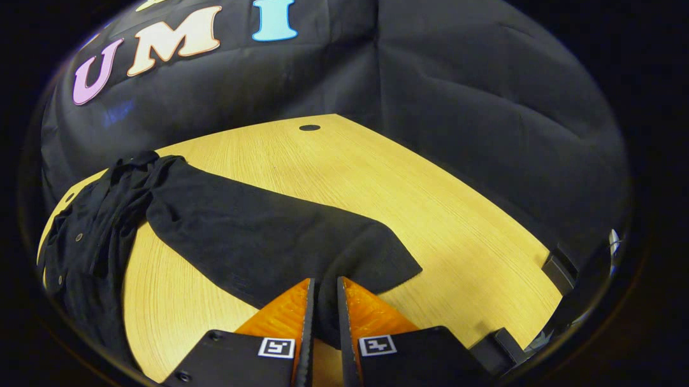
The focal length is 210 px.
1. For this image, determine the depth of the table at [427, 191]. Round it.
approximately 0.26m
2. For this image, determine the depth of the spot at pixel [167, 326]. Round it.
approximately 0.09m
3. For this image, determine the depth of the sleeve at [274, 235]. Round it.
approximately 0.18m
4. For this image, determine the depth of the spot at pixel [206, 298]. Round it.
approximately 0.12m
